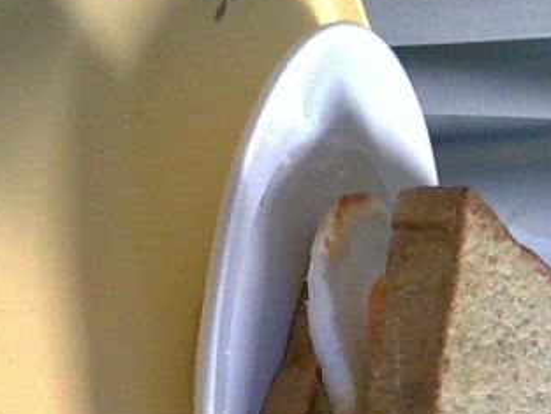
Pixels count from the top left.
**Question:** The surface at [530, 317] is how far from the camera? Answer in cm. Just the number.
**Answer:** 22.0

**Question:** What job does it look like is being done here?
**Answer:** It looks like a sandwich is being made or served on a dish.

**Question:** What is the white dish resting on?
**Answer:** The white dish is resting on a yellow surface.

**Question:** If I'm looking through this camera, how far away is the fried egg near [349, 300]? Answer in cm. Just the number.
**Answer:** 19.3

**Question:** Could you estimate how far the surface at [391, 212] is from the camera? Answer in cm. Just the number.
**Answer:** 20.9

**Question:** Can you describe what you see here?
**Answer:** Part of a sandwich made with brown bread sits on a white dish, with a white filling that looks like egg poking out between the slices. The dish rests on a yellow surface with shadows across it. Greyish, ridged or folded material shows at the right.

**Question:** Compute the depth of the surface at [518, 187] in camera coordinates. Answer in cm. Just the number.
**Answer:** 40.4

